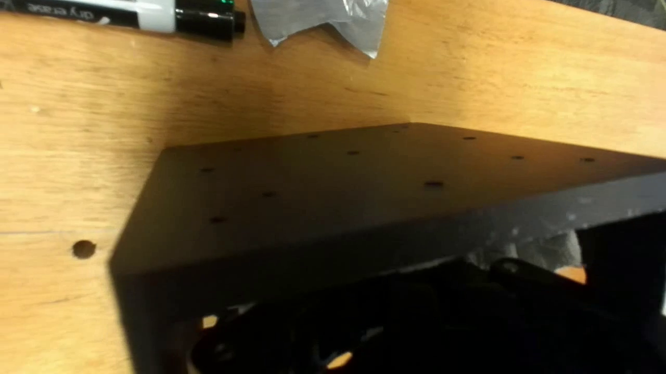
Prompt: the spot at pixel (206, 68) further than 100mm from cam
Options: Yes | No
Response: Yes

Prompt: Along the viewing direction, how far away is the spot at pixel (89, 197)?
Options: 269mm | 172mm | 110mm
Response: 172mm

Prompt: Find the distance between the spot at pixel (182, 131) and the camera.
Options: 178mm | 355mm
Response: 178mm

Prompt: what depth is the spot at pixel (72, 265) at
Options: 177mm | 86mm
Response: 177mm

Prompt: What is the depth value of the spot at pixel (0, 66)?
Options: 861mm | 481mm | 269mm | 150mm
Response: 150mm

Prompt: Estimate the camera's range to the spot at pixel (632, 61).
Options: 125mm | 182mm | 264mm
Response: 264mm

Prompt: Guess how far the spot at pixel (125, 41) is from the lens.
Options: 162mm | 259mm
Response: 162mm

